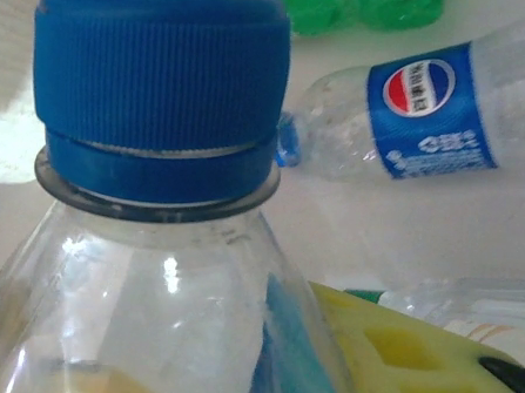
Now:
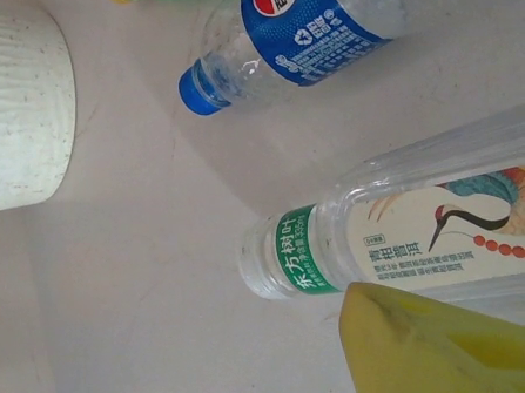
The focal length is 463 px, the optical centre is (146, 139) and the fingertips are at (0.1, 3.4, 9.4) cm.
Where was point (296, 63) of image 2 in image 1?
[406, 163]
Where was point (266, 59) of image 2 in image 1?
[380, 149]
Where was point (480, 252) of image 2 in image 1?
out of view
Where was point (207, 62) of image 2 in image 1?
[305, 124]
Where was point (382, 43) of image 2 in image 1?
[492, 169]
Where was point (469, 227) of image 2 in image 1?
out of view
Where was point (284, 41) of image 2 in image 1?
[407, 141]
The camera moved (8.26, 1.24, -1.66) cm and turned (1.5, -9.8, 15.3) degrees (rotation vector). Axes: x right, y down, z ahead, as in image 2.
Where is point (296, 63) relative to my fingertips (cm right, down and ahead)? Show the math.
Match in image 1: (406, 163)
Lens distortion: small
With the camera's turn undone = (406, 163) rotated by (-1.5, 9.8, -15.3) degrees = (520, 89)
Disparity in x = 520 - 296 = 224 px
Pixels from centre = 520 - 146 = 374 px
Depth = (focal length * move right - pixels from centre * move ahead) / disparity = (463 * 8.26 - 374 * (-1.66)) / 224 = (3824.38 - (-620.84)) / 224 = 4445.22 / 224 = 19.8 cm
Right of the camera = (x - centre x) * depth / focal length = (296 - 146) * 19.8 / 463 = 6.4 cm
Down from the camera = (y - centre y) * depth / focal length = (63 - 139) * 19.8 / 463 = -3.3 cm
From the fingertips = (right, down, depth) - fingertips = (6.4, -3.3, 19.8) - (0.1, 3.4, 9.4) = (6.3, -6.7, 10.4) cm
Would the fingertips close on that exact spot? no
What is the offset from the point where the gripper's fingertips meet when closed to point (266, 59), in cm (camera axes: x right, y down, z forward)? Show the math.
Match in image 1: (380, 149)
Lens distortion: small
With the camera's turn undone = (380, 149) rotated by (-1.5, 9.8, -15.3) degrees = (484, 83)
Disparity in x = 484 - 266 = 218 px
Pixels from centre = 484 - 146 = 338 px
Depth = (focal length * move right - pixels from centre * move ahead) / disparity = (463 * 8.26 - 338 * (-1.66)) / 218 = (3824.38 - (-561.08)) / 218 = 4385.46 / 218 = 20.1 cm
Right of the camera = (x - centre x) * depth / focal length = (266 - 146) * 20.1 / 463 = 5.2 cm
Down from the camera = (y - centre y) * depth / focal length = (59 - 139) * 20.1 / 463 = -3.5 cm
From the fingertips = (right, down, depth) - fingertips = (5.2, -3.5, 20.1) - (0.1, 3.4, 9.4) = (5.1, -6.9, 10.7) cm
Would the fingertips close on that exact spot? no
